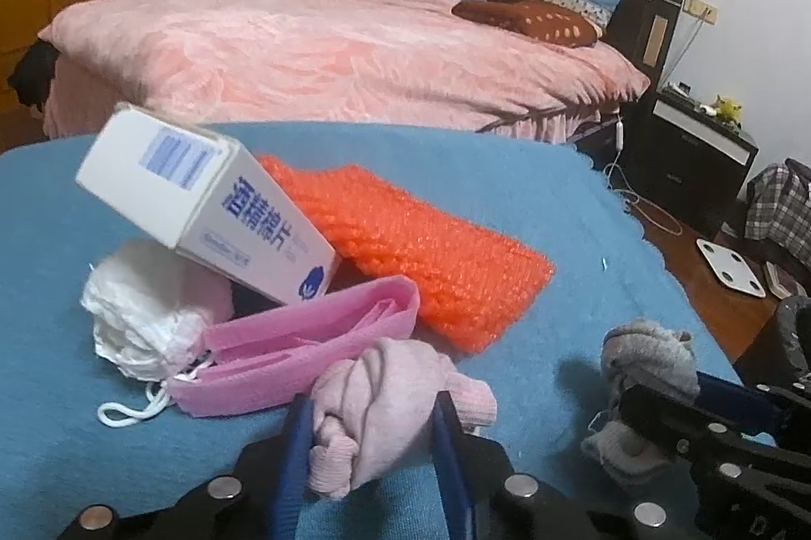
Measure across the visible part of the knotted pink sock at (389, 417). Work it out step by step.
Actual span ≈ 3.2 cm
Edge pixels: (359, 356), (409, 456)
Span in the image = √((409 - 359)² + (456 - 356)²) = 112 px
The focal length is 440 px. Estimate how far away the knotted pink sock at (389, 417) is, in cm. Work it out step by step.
Depth = focal length · actual span / span in the image = 440 · 3.2 / 112 = 12.6 cm
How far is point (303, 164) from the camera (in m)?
0.303
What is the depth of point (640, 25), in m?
1.433
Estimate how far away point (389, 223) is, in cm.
19.9
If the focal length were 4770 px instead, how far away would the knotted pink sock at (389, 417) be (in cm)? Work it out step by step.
Depth = focal length · actual span / span in the image = 4770 · 3.2 / 112 = 136.3 cm
